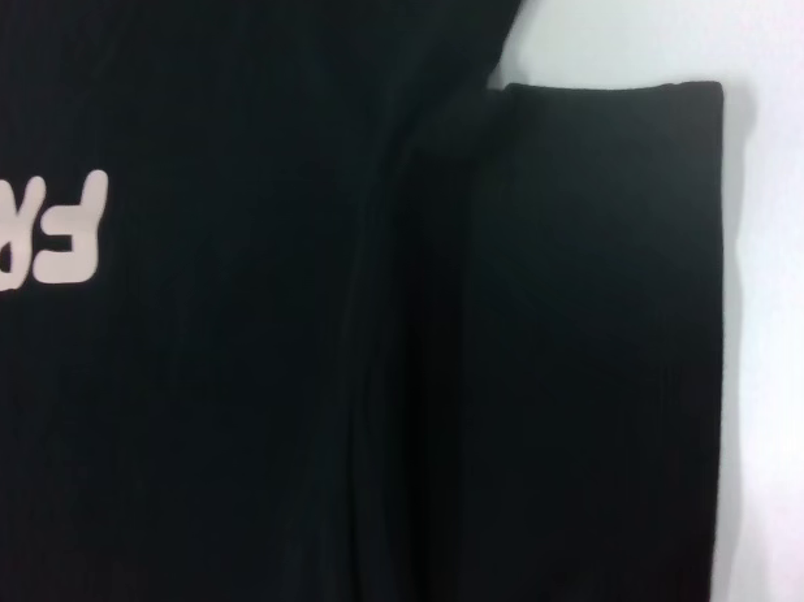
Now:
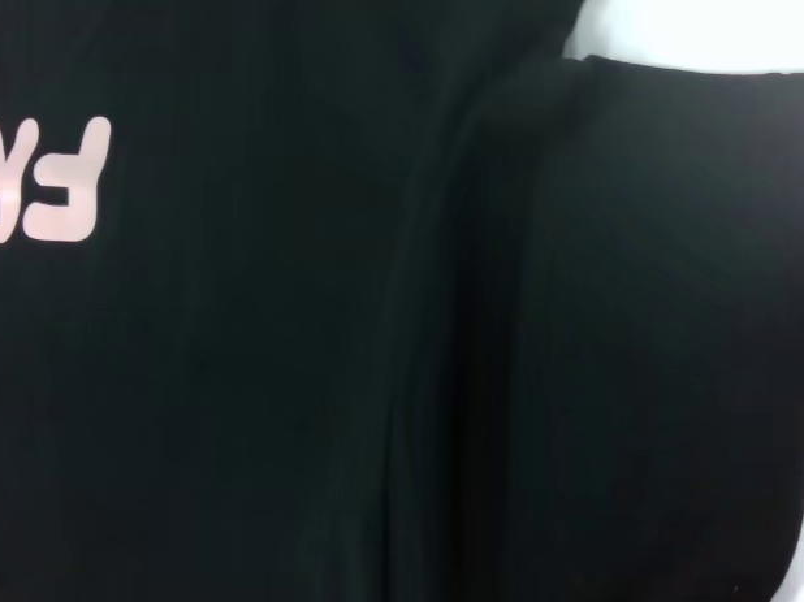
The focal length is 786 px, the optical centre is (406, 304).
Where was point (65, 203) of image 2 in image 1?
[70, 249]
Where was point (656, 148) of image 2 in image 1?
[572, 160]
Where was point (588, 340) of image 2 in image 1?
[523, 332]
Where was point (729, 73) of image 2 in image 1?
[630, 89]
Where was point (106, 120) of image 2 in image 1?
[103, 172]
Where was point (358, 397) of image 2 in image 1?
[328, 399]
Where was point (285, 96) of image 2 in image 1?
[255, 139]
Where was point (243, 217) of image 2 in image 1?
[224, 248]
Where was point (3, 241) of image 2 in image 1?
[17, 286]
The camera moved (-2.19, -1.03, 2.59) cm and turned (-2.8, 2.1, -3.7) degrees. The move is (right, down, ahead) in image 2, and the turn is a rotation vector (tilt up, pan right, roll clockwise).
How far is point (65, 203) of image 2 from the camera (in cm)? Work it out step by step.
In image 1: (70, 249)
Lens distortion: small
Without the rotation = (70, 249) rotated by (2.8, -2.1, 3.7) degrees = (39, 186)
Disparity in x = 39 - 65 = -26 px
Pixels from centre = 39 - 406 = -367 px
Depth = (focal length × move right - pixels from centre × move ahead) / disparity = (786 × (-2.19) - (-367) × 2.59) / (-26) = (-1721.34 - (-950.53)) / (-26) = -770.81 / (-26) = 29.6 cm
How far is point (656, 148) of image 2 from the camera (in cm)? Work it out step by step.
In image 1: (572, 160)
Lens distortion: small
Without the rotation = (572, 160) rotated by (2.8, -2.1, 3.7) degrees = (554, 131)
Disparity in x = 554 - 656 = -102 px
Pixels from centre = 554 - 406 = 148 px
Depth = (focal length × move right - pixels from centre × move ahead) / disparity = (786 × (-2.19) - 148 × 2.59) / (-102) = (-1721.34 - 383.32) / (-102) = -2104.66 / (-102) = 20.6 cm
